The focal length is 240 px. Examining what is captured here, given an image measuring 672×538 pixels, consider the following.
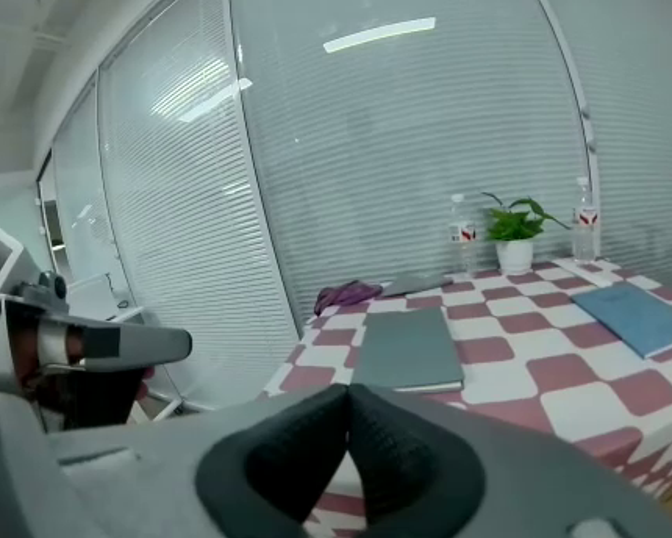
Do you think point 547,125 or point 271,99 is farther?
point 271,99

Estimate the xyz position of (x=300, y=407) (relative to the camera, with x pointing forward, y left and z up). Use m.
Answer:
(0.083, 0.014, -0.053)

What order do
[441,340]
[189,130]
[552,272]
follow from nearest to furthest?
[441,340]
[552,272]
[189,130]

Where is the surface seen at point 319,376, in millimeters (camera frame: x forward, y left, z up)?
(358, 27, -171)

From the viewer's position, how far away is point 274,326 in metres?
0.945

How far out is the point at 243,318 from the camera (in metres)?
0.981

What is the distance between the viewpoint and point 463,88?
540mm

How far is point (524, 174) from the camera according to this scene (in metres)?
0.557

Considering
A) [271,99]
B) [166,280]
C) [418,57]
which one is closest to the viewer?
[418,57]

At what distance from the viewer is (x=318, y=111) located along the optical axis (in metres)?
0.681

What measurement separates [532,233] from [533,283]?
12.7 centimetres

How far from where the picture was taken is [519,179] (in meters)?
0.566

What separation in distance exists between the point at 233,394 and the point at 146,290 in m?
0.771

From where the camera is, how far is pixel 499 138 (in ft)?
1.812

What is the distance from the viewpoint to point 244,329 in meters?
0.998

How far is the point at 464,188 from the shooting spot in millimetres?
625

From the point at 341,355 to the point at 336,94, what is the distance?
0.748m

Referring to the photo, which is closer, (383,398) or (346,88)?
(383,398)

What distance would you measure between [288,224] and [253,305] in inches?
14.73

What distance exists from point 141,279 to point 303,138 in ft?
3.887

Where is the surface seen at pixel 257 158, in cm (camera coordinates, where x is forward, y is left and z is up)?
(78.2, 28.5, 39.3)

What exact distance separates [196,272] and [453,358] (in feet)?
3.488

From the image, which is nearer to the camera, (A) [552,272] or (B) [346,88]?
(A) [552,272]
